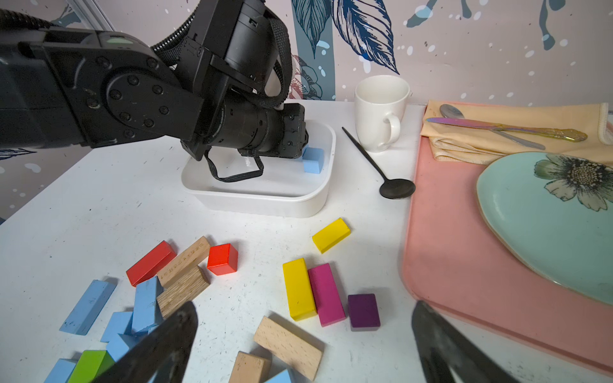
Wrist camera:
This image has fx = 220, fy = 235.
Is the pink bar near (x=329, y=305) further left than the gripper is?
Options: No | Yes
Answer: No
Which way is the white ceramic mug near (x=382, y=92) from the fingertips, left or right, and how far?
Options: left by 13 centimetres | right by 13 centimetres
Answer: right by 13 centimetres
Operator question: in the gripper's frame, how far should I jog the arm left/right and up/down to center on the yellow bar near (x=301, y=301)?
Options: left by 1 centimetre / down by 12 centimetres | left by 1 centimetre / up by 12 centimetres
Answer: left by 1 centimetre / down by 12 centimetres
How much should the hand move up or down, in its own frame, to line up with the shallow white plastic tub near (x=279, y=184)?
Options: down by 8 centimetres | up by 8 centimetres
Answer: down by 8 centimetres
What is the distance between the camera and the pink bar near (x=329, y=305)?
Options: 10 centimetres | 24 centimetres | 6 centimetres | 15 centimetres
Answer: 24 centimetres
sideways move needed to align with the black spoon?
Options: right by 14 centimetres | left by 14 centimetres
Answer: right by 14 centimetres
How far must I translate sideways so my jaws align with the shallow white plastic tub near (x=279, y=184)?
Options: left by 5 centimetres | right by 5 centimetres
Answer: left by 5 centimetres
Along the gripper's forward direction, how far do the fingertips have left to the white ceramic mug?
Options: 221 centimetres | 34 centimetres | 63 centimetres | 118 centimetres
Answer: 34 centimetres
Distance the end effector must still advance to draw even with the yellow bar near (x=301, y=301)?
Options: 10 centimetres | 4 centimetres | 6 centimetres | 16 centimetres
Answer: 10 centimetres
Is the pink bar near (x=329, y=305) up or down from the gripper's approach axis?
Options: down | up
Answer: down
